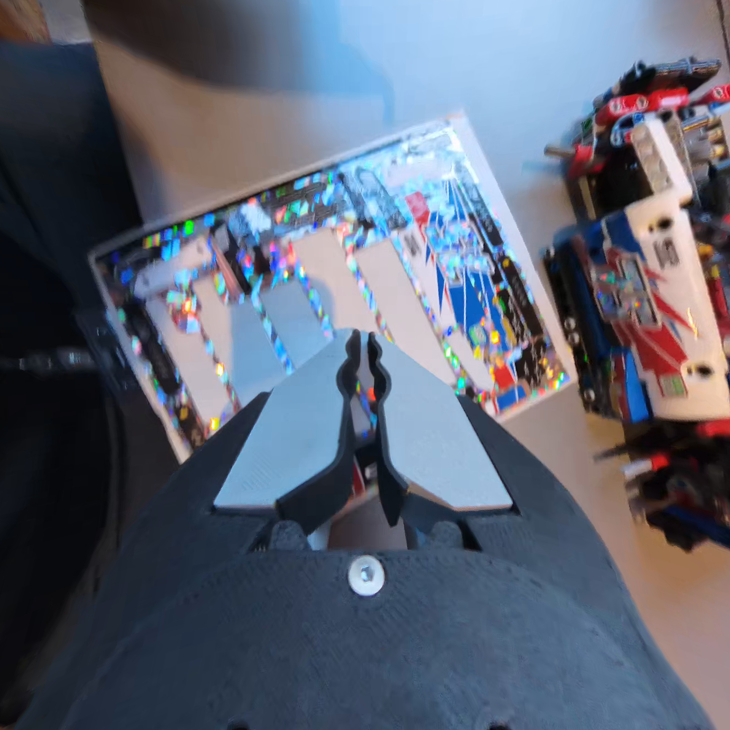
Can you tell if point x=543, y=108 is more than 11 cm away from the camera? Reply YES or NO.
=> YES
Can you tell if point x=288, y=363 is more than 8 cm away from the camera? Reply YES or NO.
=> YES
Can you tell if point x=88, y=30 is more than 30 cm away from the camera? Reply YES or NO.
=> NO
